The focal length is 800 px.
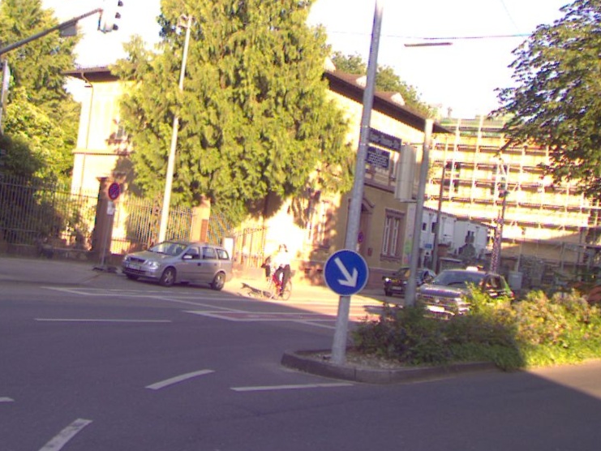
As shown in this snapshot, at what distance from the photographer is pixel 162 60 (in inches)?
1307

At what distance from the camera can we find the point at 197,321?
49.2 ft

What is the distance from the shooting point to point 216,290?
2689 cm

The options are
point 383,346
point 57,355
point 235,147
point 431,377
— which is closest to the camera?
point 57,355

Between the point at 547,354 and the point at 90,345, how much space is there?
29.1ft

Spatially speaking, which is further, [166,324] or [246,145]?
[246,145]

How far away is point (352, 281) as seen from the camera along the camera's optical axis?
35.1 ft

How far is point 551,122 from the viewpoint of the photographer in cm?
2070

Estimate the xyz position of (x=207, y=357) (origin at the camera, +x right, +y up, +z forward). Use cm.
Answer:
(-123, -166, 1033)

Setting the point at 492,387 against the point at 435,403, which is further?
the point at 492,387

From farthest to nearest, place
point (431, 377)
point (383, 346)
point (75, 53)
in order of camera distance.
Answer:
point (75, 53), point (383, 346), point (431, 377)

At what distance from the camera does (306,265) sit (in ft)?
134

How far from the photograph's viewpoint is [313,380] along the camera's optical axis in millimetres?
9744

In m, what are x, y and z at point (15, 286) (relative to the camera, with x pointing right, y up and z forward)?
(-6.99, -1.44, 18.88)

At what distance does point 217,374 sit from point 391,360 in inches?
136

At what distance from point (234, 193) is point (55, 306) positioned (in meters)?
20.6

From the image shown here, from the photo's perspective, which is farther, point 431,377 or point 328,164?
point 328,164

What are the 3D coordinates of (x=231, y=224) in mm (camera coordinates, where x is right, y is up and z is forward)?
(-3211, 65, 36273)

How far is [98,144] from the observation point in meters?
45.8

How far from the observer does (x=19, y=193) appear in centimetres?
2785

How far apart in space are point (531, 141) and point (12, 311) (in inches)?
632

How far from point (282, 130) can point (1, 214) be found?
485 inches

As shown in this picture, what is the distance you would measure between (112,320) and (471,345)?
6.04m
